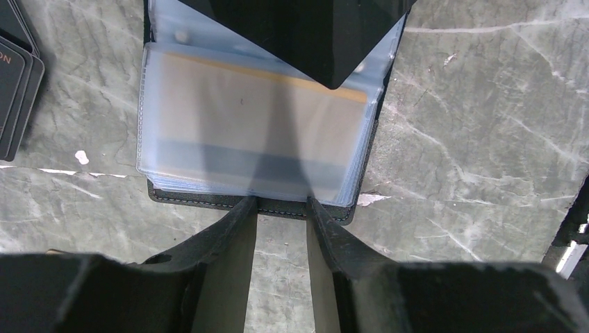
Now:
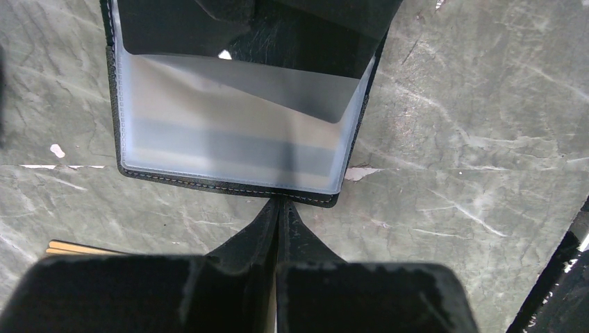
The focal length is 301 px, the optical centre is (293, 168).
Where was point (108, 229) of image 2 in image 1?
[114, 240]
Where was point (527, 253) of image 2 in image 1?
hidden
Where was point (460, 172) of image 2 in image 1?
[455, 204]
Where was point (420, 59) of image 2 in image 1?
[428, 104]
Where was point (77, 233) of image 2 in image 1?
[79, 243]
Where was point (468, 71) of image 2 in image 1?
[466, 117]
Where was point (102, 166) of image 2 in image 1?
[124, 176]
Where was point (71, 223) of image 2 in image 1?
[76, 233]
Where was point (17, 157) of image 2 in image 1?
[38, 161]
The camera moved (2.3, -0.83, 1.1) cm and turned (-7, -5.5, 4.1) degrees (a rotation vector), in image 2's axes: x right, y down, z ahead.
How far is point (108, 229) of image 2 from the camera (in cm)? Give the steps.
Same point in image 1: (114, 240)
Lens distortion: small
Corrected for the turn = (114, 240) rotated by (7, 5.5, -4.1) degrees = (158, 210)
Parallax in x = 158 - 108 = 50 px
Pixels from centre = 158 - 293 = -135 px
Depth = (focal length * move right - pixels from centre * move ahead) / parallax = (301 * 2.3 - (-135) * 1.1) / 50 = (692.3 - (-148.5)) / 50 = 840.8 / 50 = 16.8 cm
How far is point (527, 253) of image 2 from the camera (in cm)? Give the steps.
Same point in image 1: hidden, so can't triangulate
Depth: about 16.4 cm
